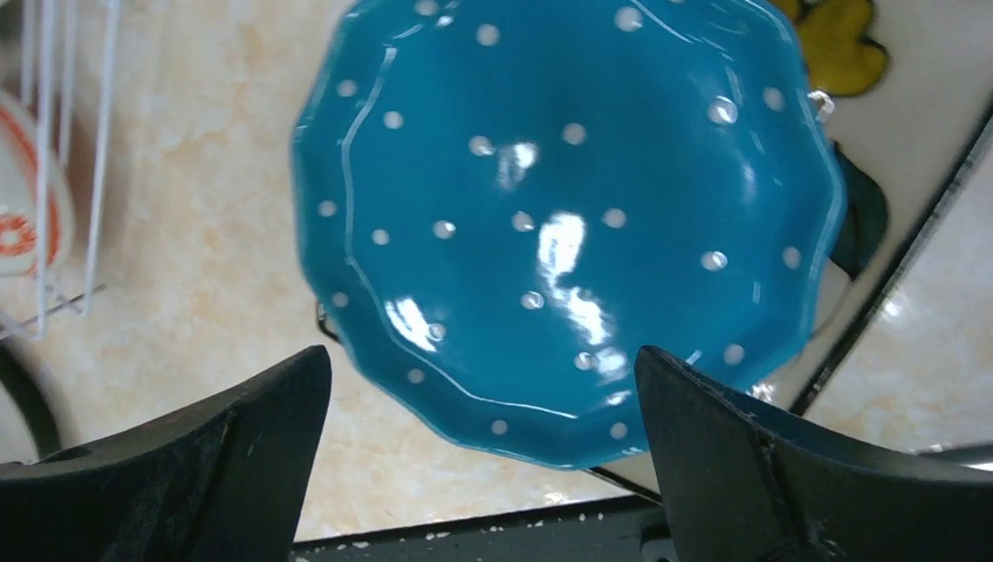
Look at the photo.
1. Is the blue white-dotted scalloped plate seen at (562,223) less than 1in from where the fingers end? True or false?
false
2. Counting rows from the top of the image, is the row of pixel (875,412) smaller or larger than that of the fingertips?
Larger.
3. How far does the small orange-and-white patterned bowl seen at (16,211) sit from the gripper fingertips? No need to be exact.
Roughly 28cm.
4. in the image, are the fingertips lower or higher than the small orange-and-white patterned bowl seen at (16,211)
Lower.
